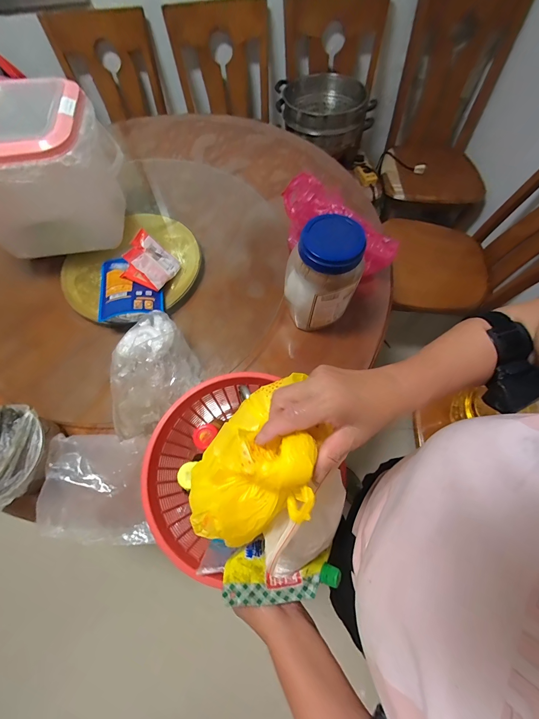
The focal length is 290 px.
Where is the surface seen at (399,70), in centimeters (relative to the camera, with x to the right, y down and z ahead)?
(54.3, -120.3, 121.7)

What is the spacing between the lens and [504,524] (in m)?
0.20

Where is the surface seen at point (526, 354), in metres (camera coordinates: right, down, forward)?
(0.266, -0.006, 0.303)

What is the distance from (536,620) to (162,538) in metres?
0.40

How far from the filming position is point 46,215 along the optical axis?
1.912ft

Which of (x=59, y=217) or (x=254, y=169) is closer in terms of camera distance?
(x=59, y=217)

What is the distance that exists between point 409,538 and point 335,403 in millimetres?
123

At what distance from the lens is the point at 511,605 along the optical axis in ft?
0.55

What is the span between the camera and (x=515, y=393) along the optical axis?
0.980 ft

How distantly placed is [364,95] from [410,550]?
5.043 ft

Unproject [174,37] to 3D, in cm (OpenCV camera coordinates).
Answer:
(-33.9, -115.4, 104.7)

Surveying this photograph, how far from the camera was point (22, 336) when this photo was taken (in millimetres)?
633

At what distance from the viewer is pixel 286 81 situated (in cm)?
116.0

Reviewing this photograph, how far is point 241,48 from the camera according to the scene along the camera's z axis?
1.07 m

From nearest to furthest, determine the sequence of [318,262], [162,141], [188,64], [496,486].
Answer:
[496,486] < [318,262] < [162,141] < [188,64]

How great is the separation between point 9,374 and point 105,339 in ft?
0.69

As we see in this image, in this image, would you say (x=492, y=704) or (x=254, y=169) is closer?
(x=492, y=704)

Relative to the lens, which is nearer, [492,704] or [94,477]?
[492,704]

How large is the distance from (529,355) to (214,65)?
4.857 ft

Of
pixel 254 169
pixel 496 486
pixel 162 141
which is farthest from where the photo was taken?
pixel 162 141

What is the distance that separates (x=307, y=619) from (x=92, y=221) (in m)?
0.78

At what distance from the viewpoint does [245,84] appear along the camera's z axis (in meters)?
1.17

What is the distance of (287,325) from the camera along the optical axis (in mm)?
655
